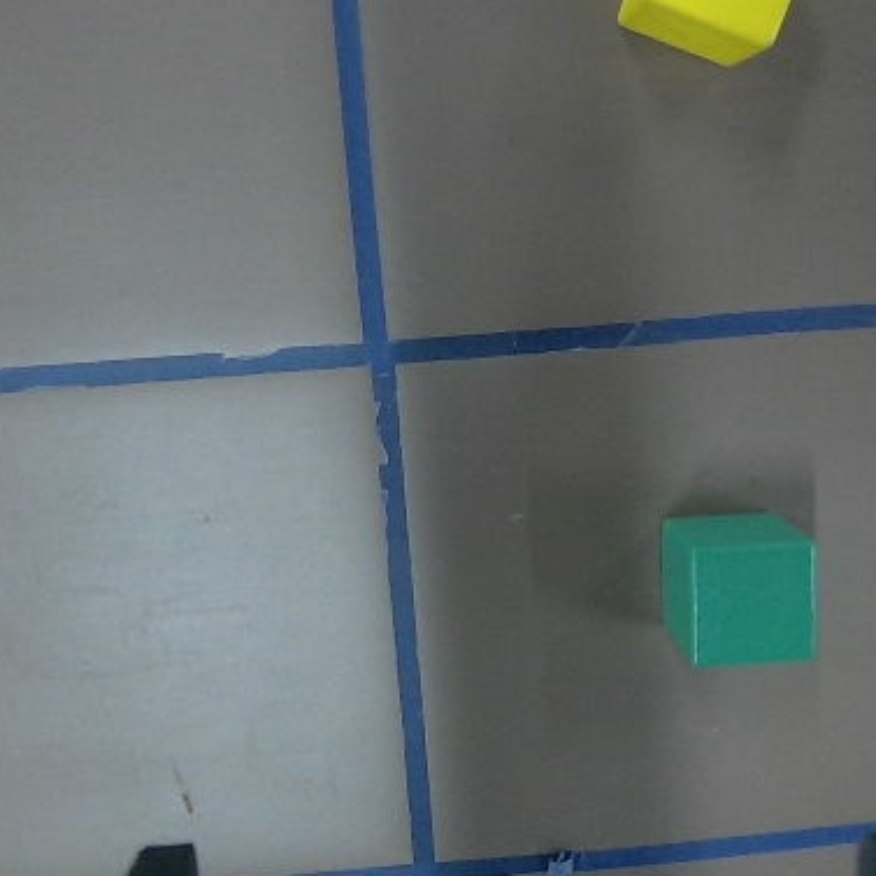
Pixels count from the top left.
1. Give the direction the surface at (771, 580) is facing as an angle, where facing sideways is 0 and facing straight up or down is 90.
89°
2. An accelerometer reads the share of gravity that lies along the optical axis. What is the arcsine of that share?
80°
